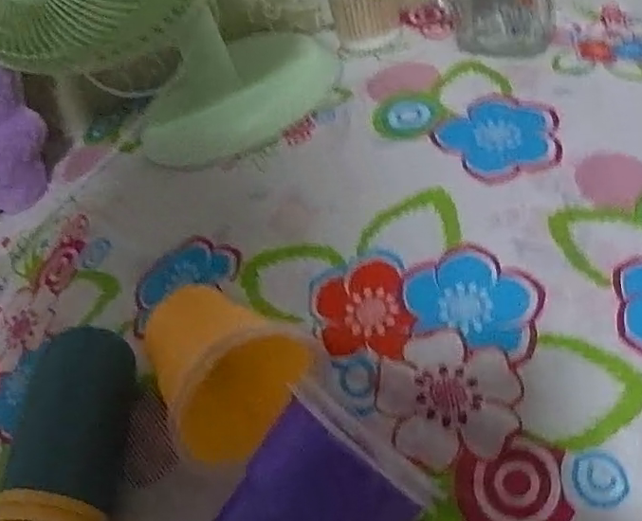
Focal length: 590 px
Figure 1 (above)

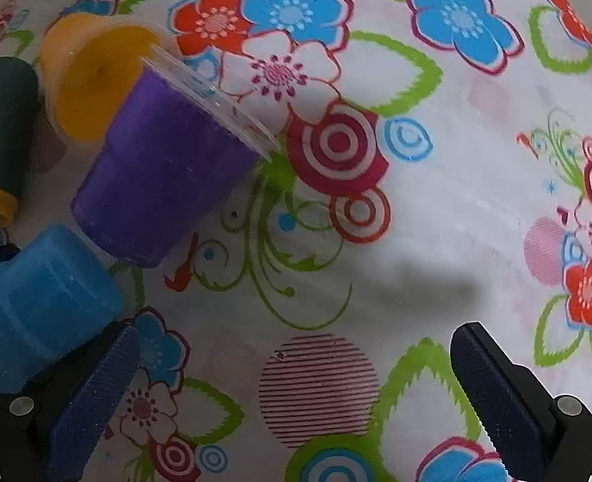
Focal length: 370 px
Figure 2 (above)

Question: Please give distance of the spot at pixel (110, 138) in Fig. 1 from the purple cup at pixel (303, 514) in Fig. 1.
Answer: Somewhere around 45.0 centimeters.

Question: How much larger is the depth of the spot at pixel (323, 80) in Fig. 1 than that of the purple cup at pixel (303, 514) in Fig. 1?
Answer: Approximately 27.2 centimeters.

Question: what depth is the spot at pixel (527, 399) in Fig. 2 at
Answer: Looks like 6.9 centimeters.

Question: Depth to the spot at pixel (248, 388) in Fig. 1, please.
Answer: The depth is 26.3 centimeters.

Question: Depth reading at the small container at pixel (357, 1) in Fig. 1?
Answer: 45.5 centimeters from the camera.

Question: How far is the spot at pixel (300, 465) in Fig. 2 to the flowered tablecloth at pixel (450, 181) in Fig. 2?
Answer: Just about 16.2 centimeters.

